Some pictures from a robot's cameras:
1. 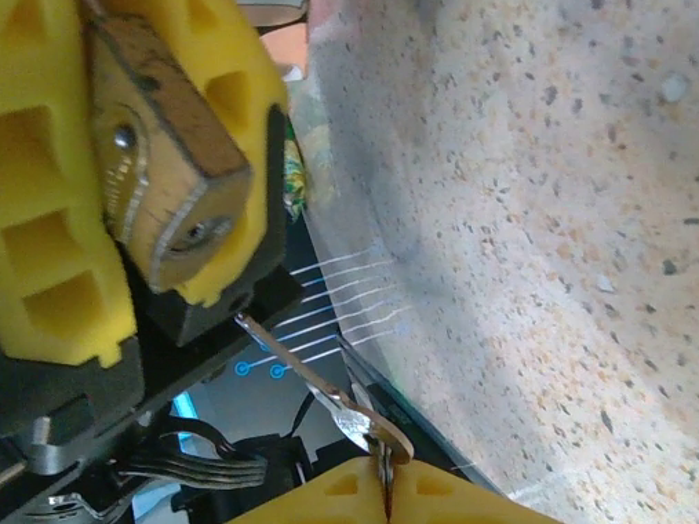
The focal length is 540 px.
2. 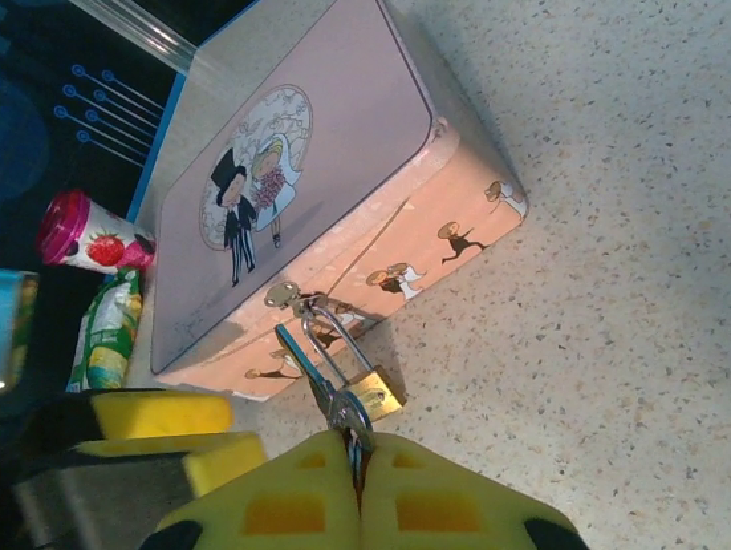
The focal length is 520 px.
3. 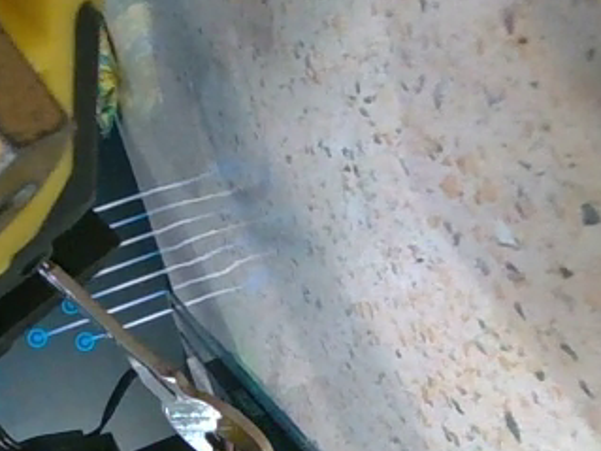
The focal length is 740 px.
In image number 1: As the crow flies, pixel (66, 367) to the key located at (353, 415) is 4.5 centimeters.
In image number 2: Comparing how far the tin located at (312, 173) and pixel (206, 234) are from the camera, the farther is pixel (206, 234).
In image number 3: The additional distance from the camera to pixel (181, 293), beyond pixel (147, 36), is 23.9 centimeters.
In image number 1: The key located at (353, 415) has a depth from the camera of 8.8 centimeters.
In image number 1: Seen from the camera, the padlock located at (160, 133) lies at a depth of 6.5 centimeters.
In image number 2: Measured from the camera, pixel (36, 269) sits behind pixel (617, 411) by 48.3 centimeters.
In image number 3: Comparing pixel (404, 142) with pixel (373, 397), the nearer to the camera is pixel (404, 142).
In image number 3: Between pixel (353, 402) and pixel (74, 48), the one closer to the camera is pixel (74, 48).
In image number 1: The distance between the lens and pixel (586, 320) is 11.4 centimeters.
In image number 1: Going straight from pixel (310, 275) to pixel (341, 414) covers 58.7 centimeters.
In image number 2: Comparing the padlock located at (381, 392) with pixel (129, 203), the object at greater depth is pixel (129, 203).
